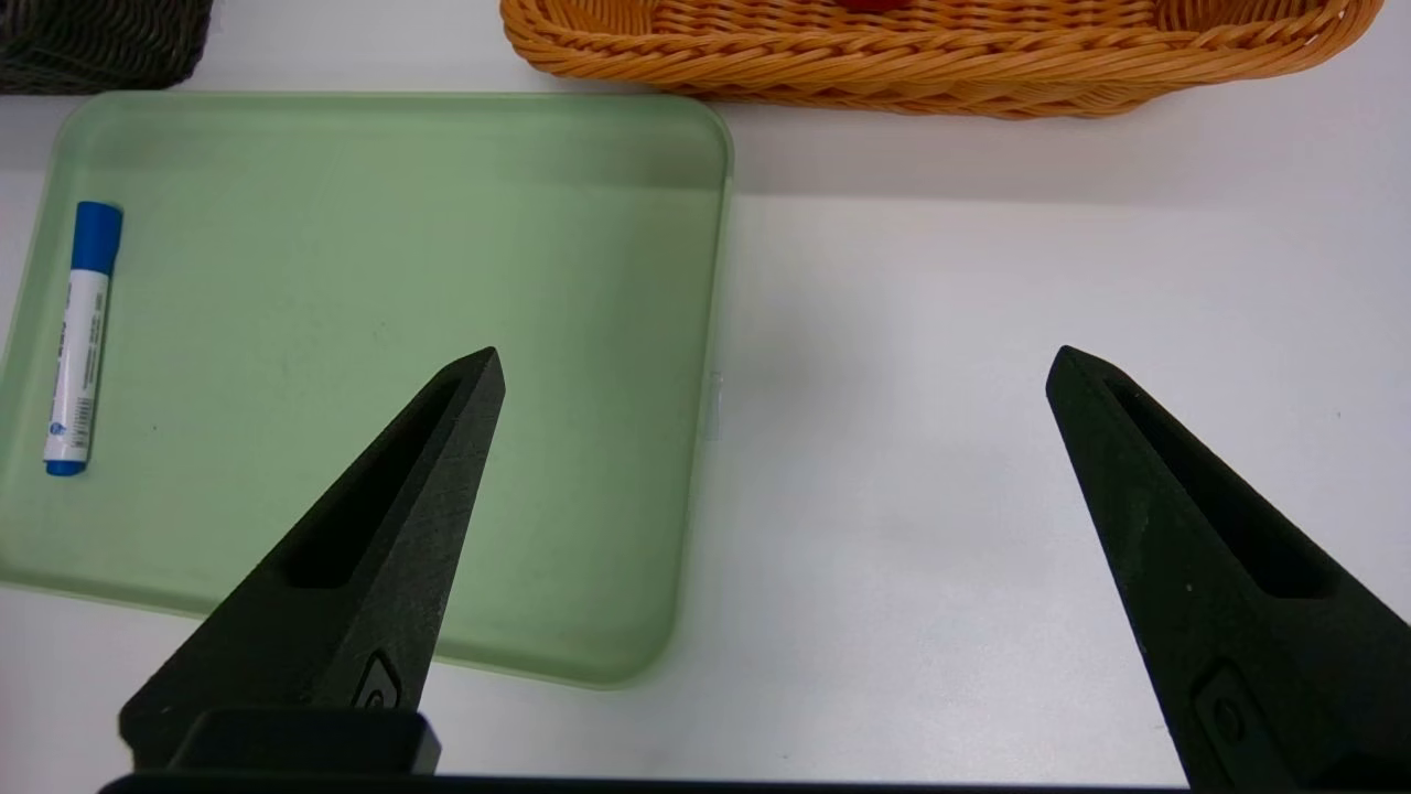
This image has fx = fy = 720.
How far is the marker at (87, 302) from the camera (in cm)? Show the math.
Actual size ≈ 14.5 cm
Edges: (63, 476), (101, 203)
Size in the image = √((101 − 63)² + (476 − 203)²) = 276 px
Depth = focal length × actual size / size in the image = 720 × 14.5 / 276 = 37.8 cm
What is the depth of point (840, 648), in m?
0.297
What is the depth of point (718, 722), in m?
0.300
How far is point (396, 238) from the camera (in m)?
0.361
